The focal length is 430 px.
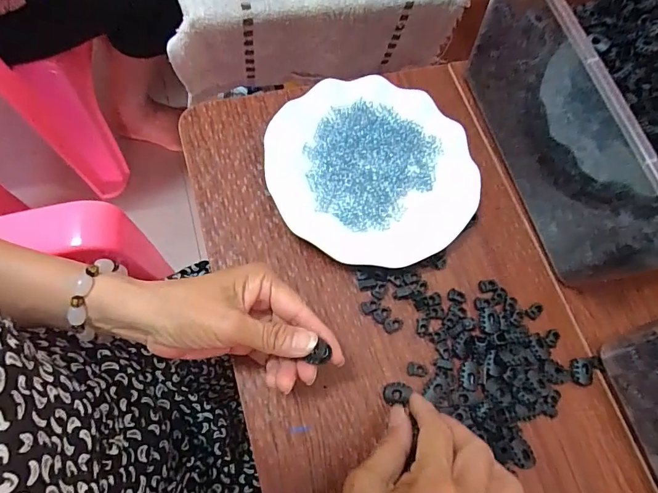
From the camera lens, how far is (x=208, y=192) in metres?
0.375

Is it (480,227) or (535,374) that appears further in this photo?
(480,227)

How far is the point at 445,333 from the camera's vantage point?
35.0 cm

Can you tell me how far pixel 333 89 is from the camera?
1.309ft

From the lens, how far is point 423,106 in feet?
1.317

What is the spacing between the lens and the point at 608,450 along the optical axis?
342 millimetres

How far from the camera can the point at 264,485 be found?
0.311 m

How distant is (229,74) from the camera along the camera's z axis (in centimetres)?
57.1

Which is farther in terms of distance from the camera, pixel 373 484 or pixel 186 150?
pixel 186 150

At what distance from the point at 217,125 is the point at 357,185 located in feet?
0.474

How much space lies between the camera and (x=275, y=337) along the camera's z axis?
279 mm

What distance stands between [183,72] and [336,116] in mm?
240

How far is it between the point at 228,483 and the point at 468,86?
47.0 cm

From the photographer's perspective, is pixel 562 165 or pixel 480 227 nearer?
pixel 562 165

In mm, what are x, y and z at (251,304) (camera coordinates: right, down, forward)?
(-53, 40, 294)

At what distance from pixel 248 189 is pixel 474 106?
0.253 m

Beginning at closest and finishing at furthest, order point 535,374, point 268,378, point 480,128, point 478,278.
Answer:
point 268,378
point 535,374
point 478,278
point 480,128

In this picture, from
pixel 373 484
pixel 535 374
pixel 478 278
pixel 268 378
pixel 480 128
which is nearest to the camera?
pixel 373 484

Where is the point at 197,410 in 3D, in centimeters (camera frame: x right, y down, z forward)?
(-13.1, 16.3, 42.3)

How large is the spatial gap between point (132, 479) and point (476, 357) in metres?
0.284

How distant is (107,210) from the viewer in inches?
15.48

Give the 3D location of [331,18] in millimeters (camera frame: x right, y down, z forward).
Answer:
(3, -273, 511)

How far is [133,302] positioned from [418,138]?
0.278 meters
